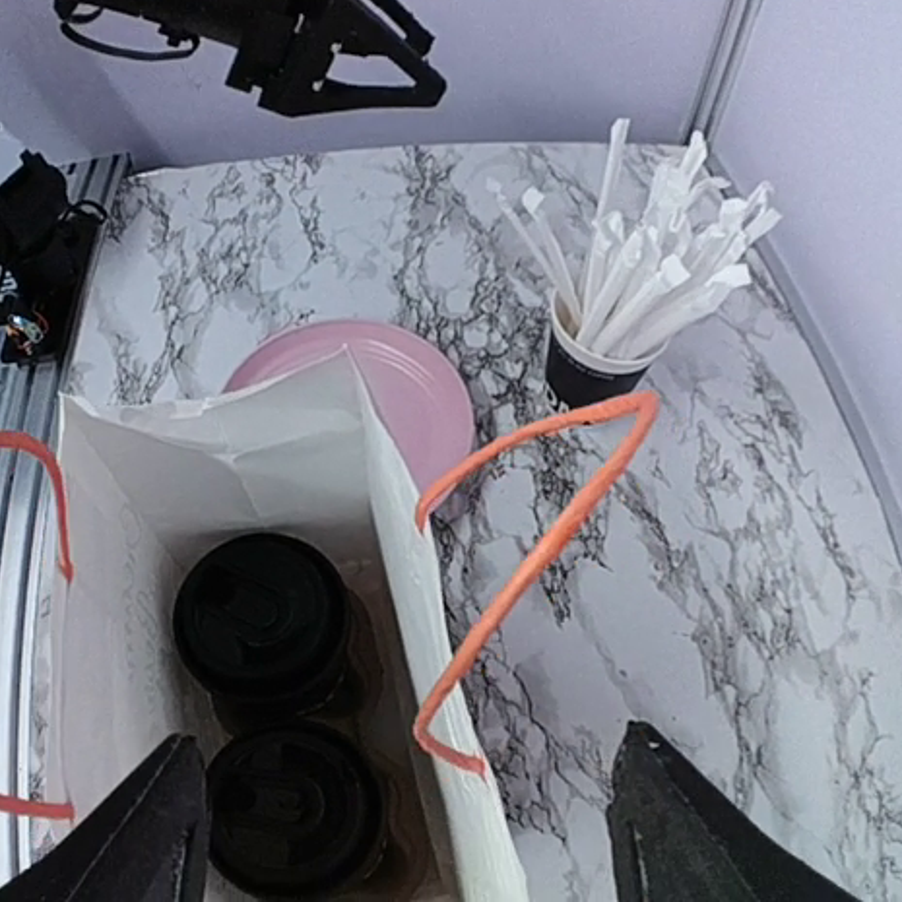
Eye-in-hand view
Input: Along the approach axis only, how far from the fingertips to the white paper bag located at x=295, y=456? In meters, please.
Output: Approx. 0.178 m.
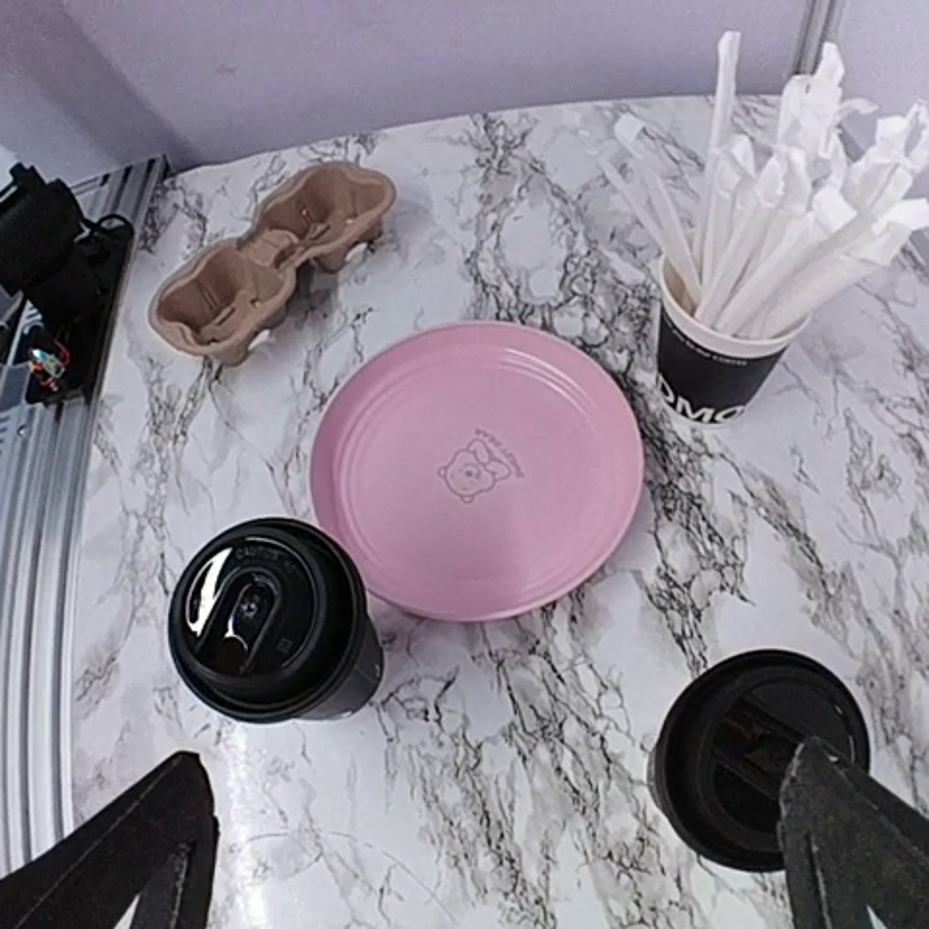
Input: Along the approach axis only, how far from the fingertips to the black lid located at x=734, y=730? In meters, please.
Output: Approx. 0.092 m.
